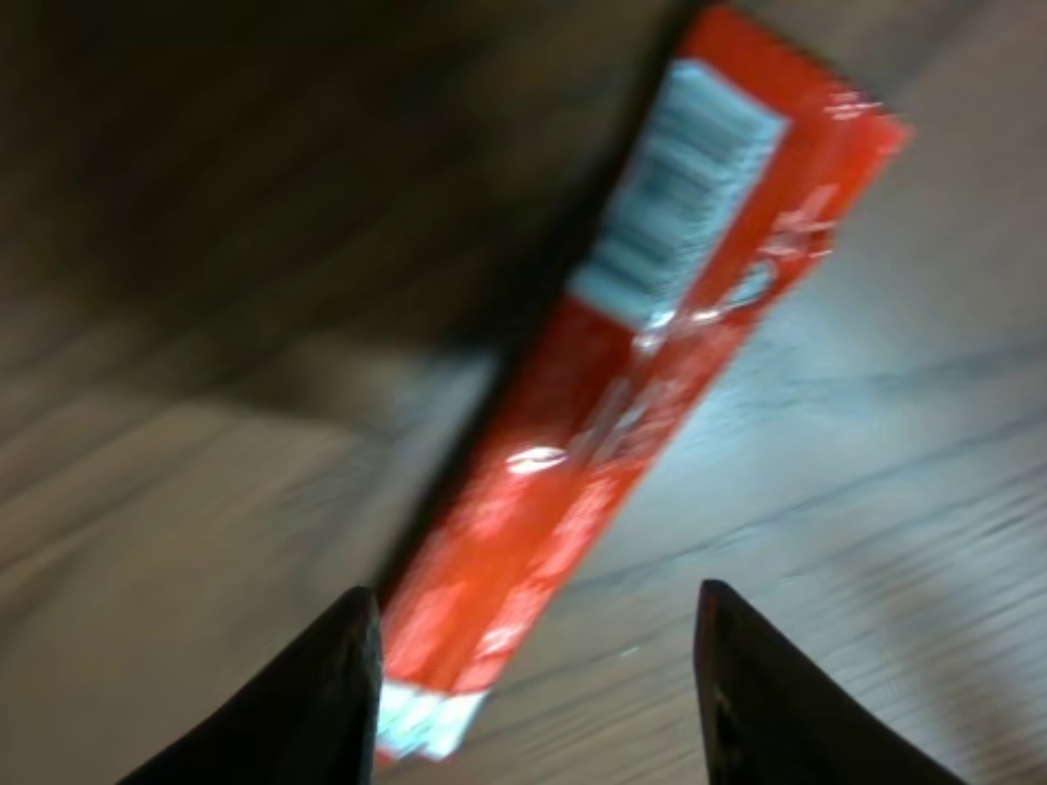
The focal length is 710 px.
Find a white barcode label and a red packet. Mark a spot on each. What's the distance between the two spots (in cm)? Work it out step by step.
White barcode label: at (712, 134), depth ≈ 9.2 cm
Red packet: at (764, 145), depth ≈ 9.2 cm
Difference in the image plane ≈ 0.7 cm
Depth difference = 9.2 − 9.2 = 0.0 cm
Distance = √(difference in the image plane² + depth difference²) = √(0.7² + 0.0²) = 0.7 cm
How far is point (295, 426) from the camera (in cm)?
12.0
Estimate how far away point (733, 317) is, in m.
0.103
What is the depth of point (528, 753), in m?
0.162
